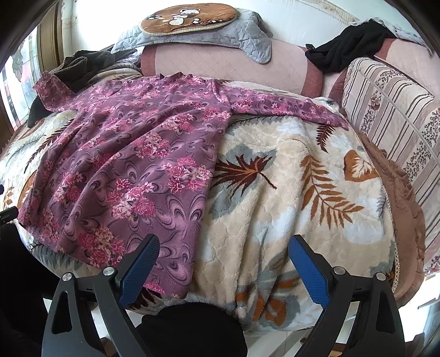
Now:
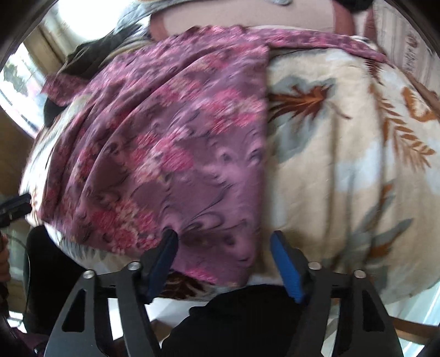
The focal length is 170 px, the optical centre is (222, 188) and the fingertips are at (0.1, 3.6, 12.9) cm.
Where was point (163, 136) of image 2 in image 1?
[136, 185]
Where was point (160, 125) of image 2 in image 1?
[134, 175]
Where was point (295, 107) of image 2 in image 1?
[234, 177]
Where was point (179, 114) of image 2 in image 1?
[149, 169]
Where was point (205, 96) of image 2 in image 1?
[170, 159]
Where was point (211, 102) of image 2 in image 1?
[174, 167]
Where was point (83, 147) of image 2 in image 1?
[68, 170]
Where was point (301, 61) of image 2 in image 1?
[255, 130]
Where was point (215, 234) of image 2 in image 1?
[165, 260]
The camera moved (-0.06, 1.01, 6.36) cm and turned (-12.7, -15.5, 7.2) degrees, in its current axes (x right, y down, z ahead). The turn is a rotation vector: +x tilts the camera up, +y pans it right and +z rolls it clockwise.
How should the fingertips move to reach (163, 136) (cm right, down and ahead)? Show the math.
Match in image 1: (136, 185)
Lens distortion: too large to triangulate
Depth ≈ 14.4 cm
Right of the camera ≈ -5.4 cm
Down from the camera ≈ -4.7 cm
Offset = (right, down, depth) - fingertips = (-5.4, -4.7, 14.4) - (0.1, 3.6, 12.9) = (-5.5, -8.3, 1.5) cm
If I closed now, would that point be between the fingertips? no
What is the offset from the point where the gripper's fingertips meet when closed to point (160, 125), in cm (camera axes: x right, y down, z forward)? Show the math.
Match in image 1: (134, 175)
Lens distortion: too large to triangulate
Depth ≈ 15.3 cm
Right of the camera ≈ -6.2 cm
Down from the camera ≈ -6.2 cm
Offset = (right, down, depth) - fingertips = (-6.2, -6.2, 15.3) - (0.1, 3.6, 12.9) = (-6.3, -9.8, 2.4) cm
If I closed now, would that point be between the fingertips? no
